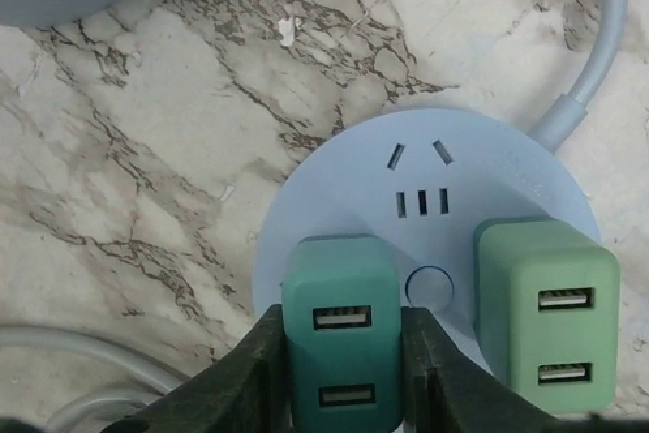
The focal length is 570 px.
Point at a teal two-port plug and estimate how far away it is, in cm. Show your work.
Position in the image: (340, 287)
Edge pixels: (287, 340), (399, 335)
Size in pixels = sqrt((399 - 287)**2 + (340 - 335)**2) = 112 px
Physical size ~ 2.4 cm
Depth = focal length * physical size / size in pixels = 570 * 2.4 / 112 = 12.2 cm
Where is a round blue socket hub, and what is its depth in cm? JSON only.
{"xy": [433, 170], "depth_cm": 16.5}
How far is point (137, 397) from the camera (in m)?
0.197
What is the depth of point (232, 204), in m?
0.195
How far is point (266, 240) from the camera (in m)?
0.169
